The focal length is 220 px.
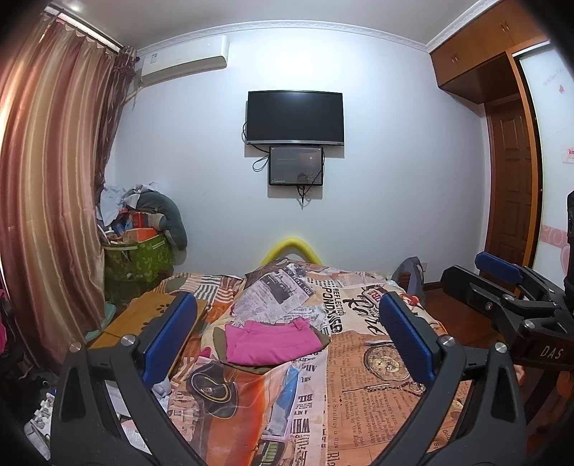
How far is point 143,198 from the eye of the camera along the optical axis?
145.1 cm

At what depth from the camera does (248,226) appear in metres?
1.731

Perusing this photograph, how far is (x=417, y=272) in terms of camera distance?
1607 mm

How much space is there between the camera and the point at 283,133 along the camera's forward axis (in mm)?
1526

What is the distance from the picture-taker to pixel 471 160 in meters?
1.623

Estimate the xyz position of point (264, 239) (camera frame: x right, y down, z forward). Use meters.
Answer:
(-0.189, 0.071, 1.752)

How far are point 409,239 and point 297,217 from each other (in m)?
1.032

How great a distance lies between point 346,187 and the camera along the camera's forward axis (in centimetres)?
168.0

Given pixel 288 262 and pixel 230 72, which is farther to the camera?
pixel 230 72

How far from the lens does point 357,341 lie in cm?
51.8

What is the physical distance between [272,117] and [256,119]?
0.120m

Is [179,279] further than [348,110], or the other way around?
[348,110]

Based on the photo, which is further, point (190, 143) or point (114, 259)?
point (190, 143)

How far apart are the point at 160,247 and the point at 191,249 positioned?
0.291 meters

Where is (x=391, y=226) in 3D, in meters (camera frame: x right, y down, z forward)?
(0.887, -0.043, 1.743)

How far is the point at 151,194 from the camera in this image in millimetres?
1476

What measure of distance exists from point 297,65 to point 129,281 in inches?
86.35

